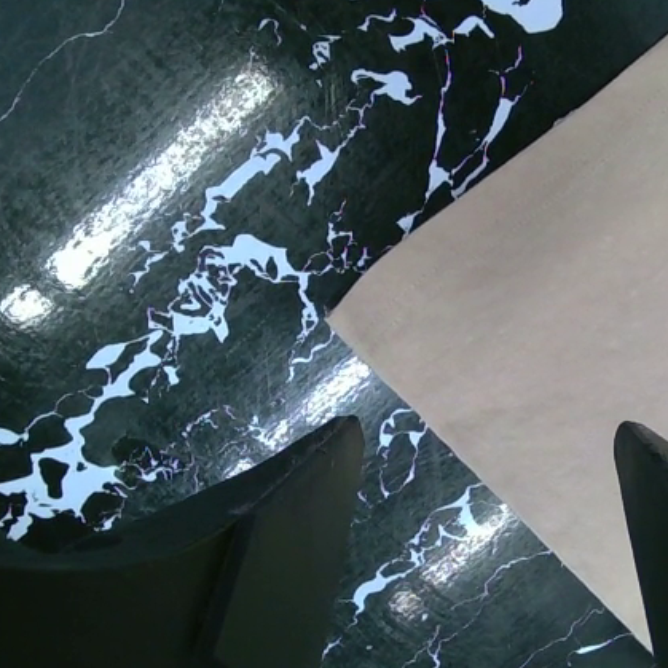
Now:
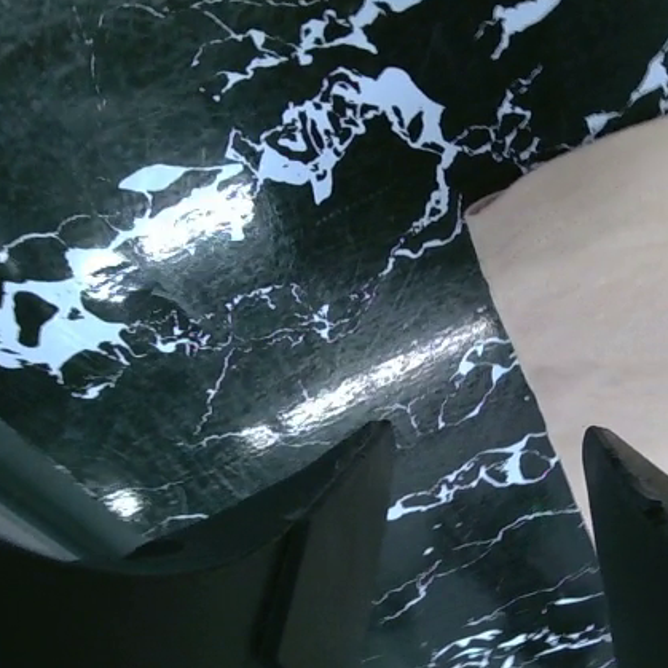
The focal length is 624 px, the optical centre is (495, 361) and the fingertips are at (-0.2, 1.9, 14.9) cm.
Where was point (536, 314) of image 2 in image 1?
[423, 380]
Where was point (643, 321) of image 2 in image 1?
[520, 363]
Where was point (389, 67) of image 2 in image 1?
[238, 235]
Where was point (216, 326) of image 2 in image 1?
[180, 451]
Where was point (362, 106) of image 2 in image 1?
[229, 266]
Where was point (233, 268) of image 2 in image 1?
[179, 405]
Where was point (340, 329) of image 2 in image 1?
[272, 431]
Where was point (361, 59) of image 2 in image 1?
[217, 236]
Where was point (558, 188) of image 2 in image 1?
[394, 278]
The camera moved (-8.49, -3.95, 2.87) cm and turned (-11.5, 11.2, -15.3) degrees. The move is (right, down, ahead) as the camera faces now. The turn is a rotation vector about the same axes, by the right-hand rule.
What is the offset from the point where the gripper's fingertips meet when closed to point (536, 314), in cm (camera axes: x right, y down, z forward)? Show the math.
In image 1: (423, 380)
Lens distortion: small
Without the rotation = (423, 380) rotated by (11.5, -11.2, 15.3) degrees = (308, 215)
Shift in x = 308 − 536 = -228 px
Pixels from centre = 308 − 495 = -187 px
Depth = (focal length × move right − pixels from centre × move ahead) ÷ shift = (624 × (-8.49) − (-187) × 2.87) ÷ (-228) = (-5297.76 − (-536.69)) ÷ (-228) = -4761.07 ÷ (-228) = 20.9 cm
Right of the camera = (x − centre x) × depth ÷ focal length = (536 − 495) × 20.9 ÷ 624 = 1.4 cm
Down from the camera = (y − centre y) × depth ÷ focal length = (314 − 361) × 20.9 ÷ 624 = -1.6 cm
From the fingertips = (right, down, depth) − fingertips = (1.4, -1.6, 20.9) − (-0.2, 1.9, 14.9) = (1.6, -3.5, 6.0) cm
Between the fingers? no
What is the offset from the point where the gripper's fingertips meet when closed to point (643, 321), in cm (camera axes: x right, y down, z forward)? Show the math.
In image 1: (520, 363)
Lens distortion: small
Without the rotation = (520, 363) rotated by (11.5, -11.2, 15.3) degrees = (413, 227)
Shift in x = 413 − 643 = -230 px
Pixels from centre = 413 − 495 = -82 px
Depth = (focal length × move right − pixels from centre × move ahead) ÷ shift = (624 × (-8.49) − (-82) × 2.87) ÷ (-230) = (-5297.76 − (-235.34)) ÷ (-230) = -5062.42 ÷ (-230) = 22.0 cm
Right of the camera = (x − centre x) × depth ÷ focal length = (643 − 495) × 22.0 ÷ 624 = 5.2 cm
Down from the camera = (y − centre y) × depth ÷ focal length = (321 − 361) × 22.0 ÷ 624 = -1.4 cm
From the fingertips = (right, down, depth) − fingertips = (5.2, -1.4, 22.0) − (-0.2, 1.9, 14.9) = (5.4, -3.3, 7.1) cm
Between the fingers? no
